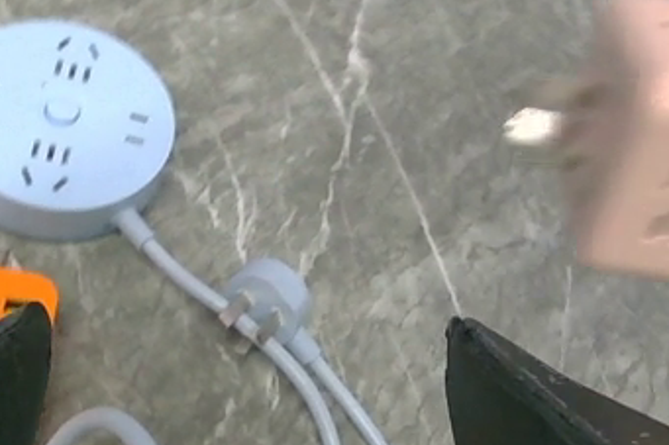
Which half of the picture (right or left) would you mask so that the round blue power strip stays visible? right
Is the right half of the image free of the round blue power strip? yes
